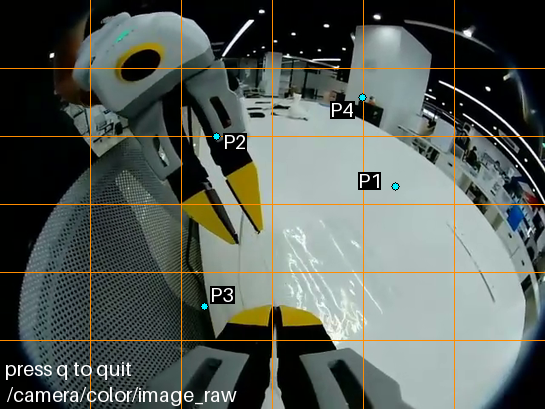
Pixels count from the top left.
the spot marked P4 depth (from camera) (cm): 202.8
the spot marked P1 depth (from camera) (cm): 41.4
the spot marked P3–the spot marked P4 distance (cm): 301.2
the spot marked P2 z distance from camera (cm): 10.6
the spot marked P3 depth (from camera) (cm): 18.6
